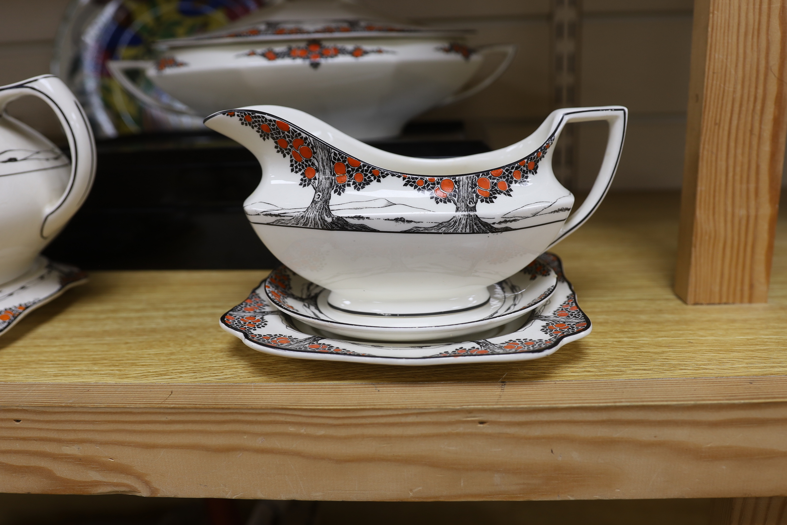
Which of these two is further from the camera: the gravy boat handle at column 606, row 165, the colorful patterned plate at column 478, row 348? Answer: The gravy boat handle
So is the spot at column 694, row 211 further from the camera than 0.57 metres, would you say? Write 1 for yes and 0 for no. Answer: 0
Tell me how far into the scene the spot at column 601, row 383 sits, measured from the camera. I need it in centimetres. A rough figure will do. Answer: 35 centimetres
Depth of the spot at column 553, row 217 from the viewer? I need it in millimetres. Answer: 365 millimetres
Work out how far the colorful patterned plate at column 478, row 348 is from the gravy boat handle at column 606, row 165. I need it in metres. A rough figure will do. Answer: 0.13 metres
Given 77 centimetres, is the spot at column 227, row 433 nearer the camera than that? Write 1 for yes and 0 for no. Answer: 1
